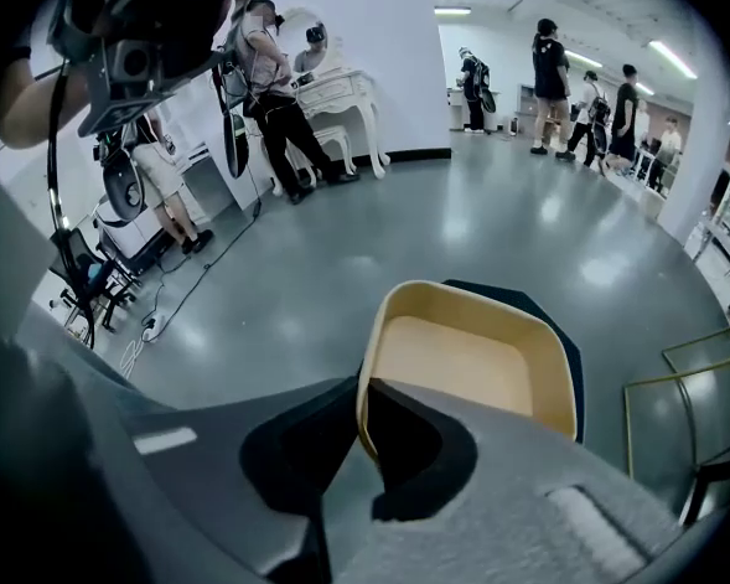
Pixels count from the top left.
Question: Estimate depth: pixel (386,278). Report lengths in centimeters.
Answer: Pixel (386,278) sits about 61.1cm away.

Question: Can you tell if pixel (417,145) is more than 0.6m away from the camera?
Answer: yes

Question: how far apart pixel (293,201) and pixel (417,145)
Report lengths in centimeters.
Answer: The distance is about 111.3cm.

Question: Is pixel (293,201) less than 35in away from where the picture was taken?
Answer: no

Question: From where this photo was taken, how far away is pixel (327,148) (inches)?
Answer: About 57.6in.

